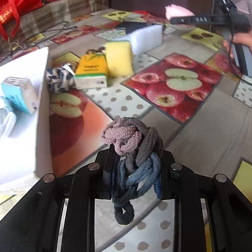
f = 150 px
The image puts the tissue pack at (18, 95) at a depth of 16.5 centimetres.
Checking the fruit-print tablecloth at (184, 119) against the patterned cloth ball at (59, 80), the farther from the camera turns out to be the patterned cloth ball.
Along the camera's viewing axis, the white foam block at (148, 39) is 29.6 centimetres out.
